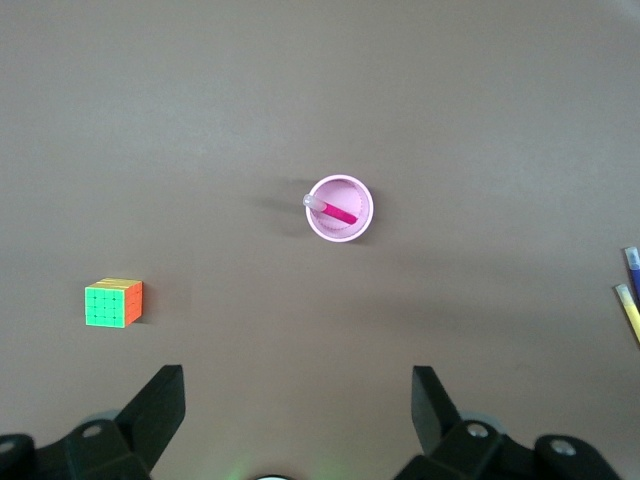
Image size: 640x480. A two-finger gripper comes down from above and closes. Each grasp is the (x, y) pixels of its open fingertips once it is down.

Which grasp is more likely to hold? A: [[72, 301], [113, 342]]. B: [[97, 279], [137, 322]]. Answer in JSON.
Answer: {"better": "B", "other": "slips"}

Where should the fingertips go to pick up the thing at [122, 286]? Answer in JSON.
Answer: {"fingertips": [[103, 275], [130, 326]]}

